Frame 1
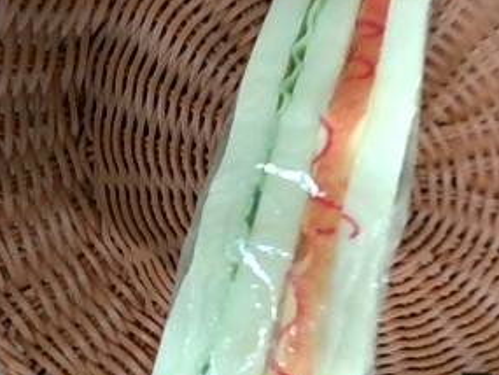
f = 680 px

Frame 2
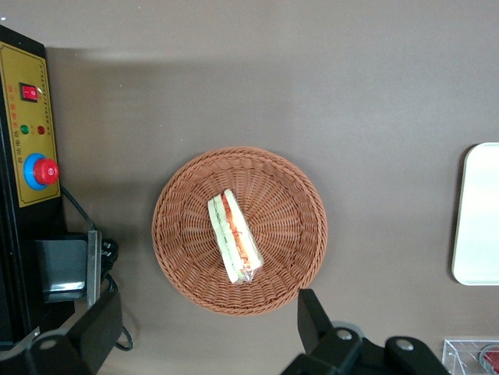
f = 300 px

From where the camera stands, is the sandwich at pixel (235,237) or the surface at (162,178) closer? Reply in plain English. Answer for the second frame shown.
Of the sandwich at pixel (235,237) and the surface at (162,178), the lower depth value goes to the sandwich at pixel (235,237).
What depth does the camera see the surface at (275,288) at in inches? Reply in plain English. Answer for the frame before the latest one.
The camera's distance to the surface at (275,288) comes out to 6.6 inches.
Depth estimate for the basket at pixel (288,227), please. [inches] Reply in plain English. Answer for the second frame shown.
The basket at pixel (288,227) sits 21.6 inches from the camera.
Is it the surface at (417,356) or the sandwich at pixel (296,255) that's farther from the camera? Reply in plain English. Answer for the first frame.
Comparing the surface at (417,356) with the sandwich at pixel (296,255), the object at greater depth is the surface at (417,356).
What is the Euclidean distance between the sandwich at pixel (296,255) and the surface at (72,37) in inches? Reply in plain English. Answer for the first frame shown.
The surface at (72,37) lies at a distance from the sandwich at pixel (296,255) of about 5.4 inches.
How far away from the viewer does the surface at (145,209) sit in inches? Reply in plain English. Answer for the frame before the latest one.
The surface at (145,209) appears at a camera distance of 11.0 inches.
